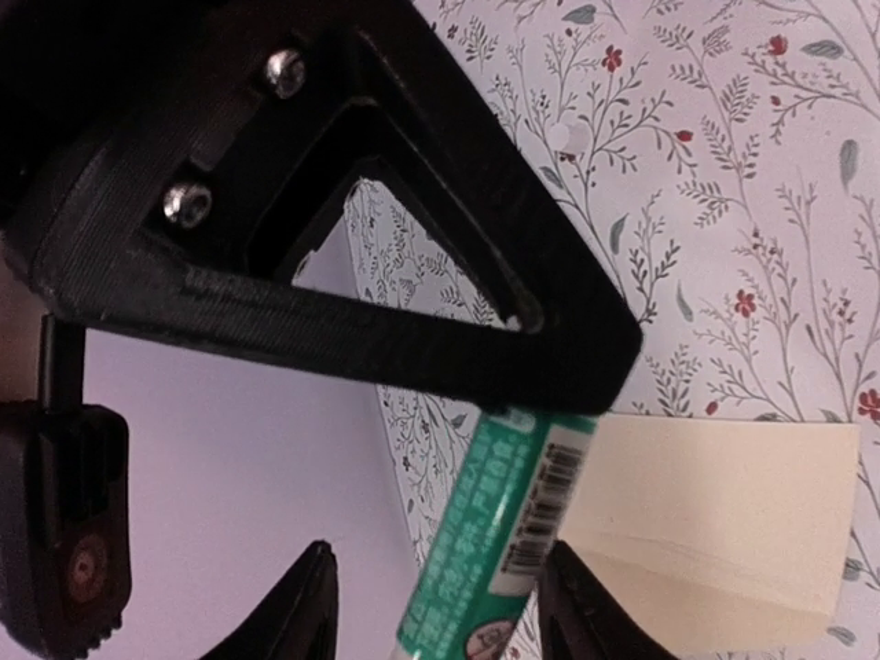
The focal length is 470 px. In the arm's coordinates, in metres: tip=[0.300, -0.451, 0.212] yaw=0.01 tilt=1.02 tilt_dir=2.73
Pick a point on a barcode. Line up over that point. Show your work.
Barcode: at (532, 539)
Going straight down, the gripper lands at: (761, 399)
Gap right in the image ≈ 0.030 m (measured parallel to the ground, though from here the point appears left of the landing spot)
Gap up in the image ≈ 0.022 m (measured parallel to the ground, though from here the point appears below the landing spot)
Image right, in the arm's axes = (cos(yaw), sin(yaw)) = (cos(0.01), sin(0.01)) = (1.000, 0.010)
Image up, in the arm's axes = (-sin(yaw), cos(yaw)) = (-0.010, 1.000)
Move = gap right × image right + gap up × image up = 0.030 × (1.000, 0.010) + 0.022 × (-0.010, 1.000) = (0.030, 0.022) m
Target = tip + move = (0.300, -0.451) + (0.030, 0.022) = (0.330, -0.429) m
Distance to move = √(0.030² + 0.022²) = 0.037 m
Already lined up (within 0.02 m)? 0.037 ≥ 0.02, so no
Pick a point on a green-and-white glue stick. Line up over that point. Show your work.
Green-and-white glue stick: at (520, 468)
Going straight down, the gripper lands at: (761, 399)
Gap right in the image ≈ 0.028 m (measured parallel to the ground, though from here the point appears left of the landing spot)
Gap up in the image ≈ 0.033 m (measured parallel to the ground, though from here the point appears below the landing spot)
Image right, in the arm's axes = (cos(yaw), sin(yaw)) = (cos(0.01), sin(0.01)) = (1.000, 0.010)
Image up, in the arm's axes = (-sin(yaw), cos(yaw)) = (-0.010, 1.000)
Move = gap right × image right + gap up × image up = 0.028 × (1.000, 0.010) + 0.033 × (-0.010, 1.000) = (0.028, 0.033) m
Target = tip + move = (0.300, -0.451) + (0.028, 0.033) = (0.328, -0.418) m
Distance to move = √(0.028² + 0.033²) = 0.043 m
Already lined up (within 0.02 m)? 0.043 ≥ 0.02, so no
